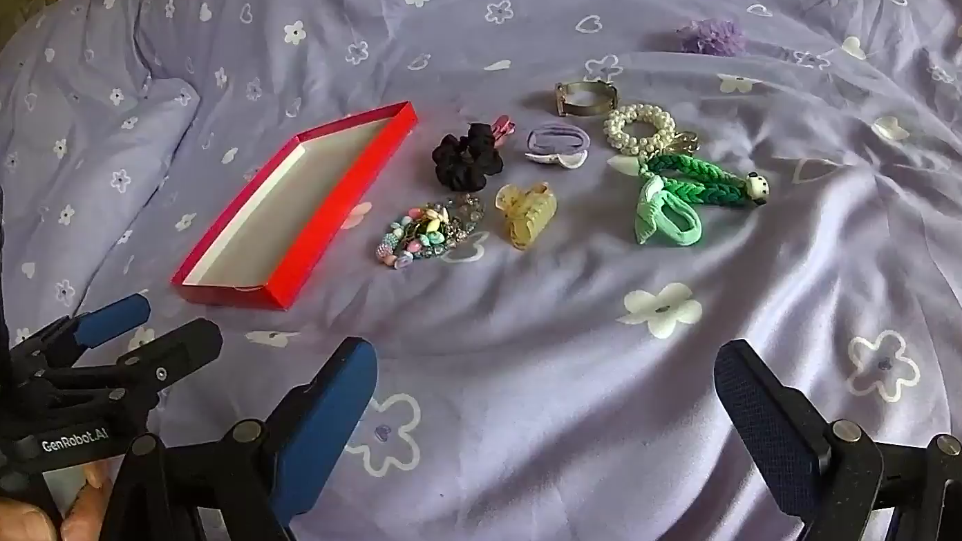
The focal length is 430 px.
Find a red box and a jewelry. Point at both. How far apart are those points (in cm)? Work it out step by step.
Red box: pixel (255, 259), depth ≈ 35.5 cm
Jewelry: pixel (623, 115), depth ≈ 34.4 cm
Difference in the image plane ≈ 37.7 cm
Depth difference = 35.5 − 34.4 = 1.1 cm
Total distance = √(difference in the image plane² + depth difference²) = √(37.7² + 1.1²) = 37.7 cm
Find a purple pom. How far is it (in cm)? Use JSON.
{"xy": [704, 38], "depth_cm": 40.4}
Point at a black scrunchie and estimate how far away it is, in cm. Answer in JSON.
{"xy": [455, 172], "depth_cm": 32.5}
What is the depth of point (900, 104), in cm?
28.4
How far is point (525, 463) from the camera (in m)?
0.154
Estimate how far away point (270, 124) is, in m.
0.601
